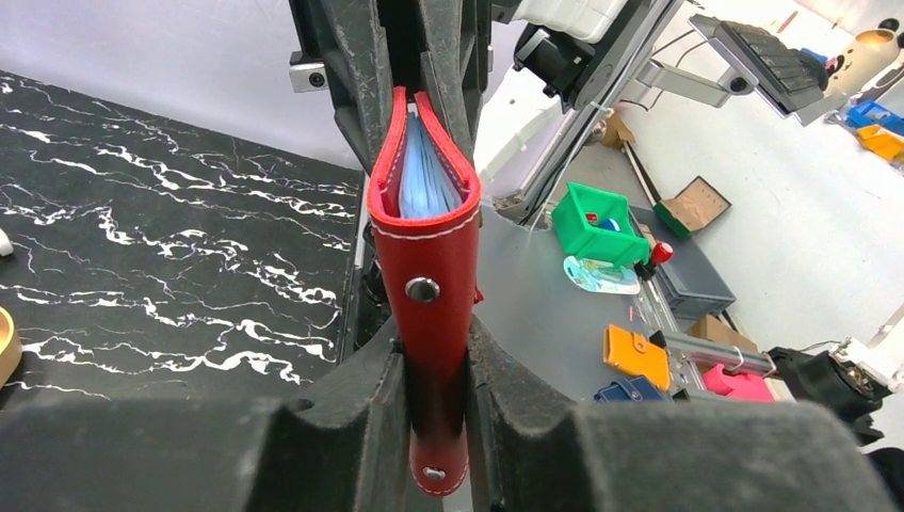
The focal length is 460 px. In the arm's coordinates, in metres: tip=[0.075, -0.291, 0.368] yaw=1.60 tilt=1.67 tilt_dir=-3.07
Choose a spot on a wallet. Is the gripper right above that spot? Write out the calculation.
Wallet: pixel (424, 239)
Where the gripper would land: below the picture
Error right in the picture ≈ -0.024 m
Error up in the picture ≈ -0.031 m, ignoring height (the point only appears above the landing spot because of the viewpoint)
Picture right, in the arm's axes = (cos(yaw), sin(yaw)) = (cos(1.60), sin(1.60)) = (-0.029, 1.000)
Picture up, in the arm's axes = (-sin(yaw), cos(yaw)) = (-1.000, -0.029)
Move = error right × picture right + error up × picture up = -0.024 × (-0.029, 1.000) + (-0.031) × (-1.000, -0.029) = (0.032, -0.023) m
New position = tip + move = (0.075, -0.291) + (0.032, -0.023) = (0.107, -0.314) m
Length of the move = √(0.032² + (-0.023)²) = 0.039 m
Lined up (within 0.02 m)? 0.039 ≥ 0.02, so no
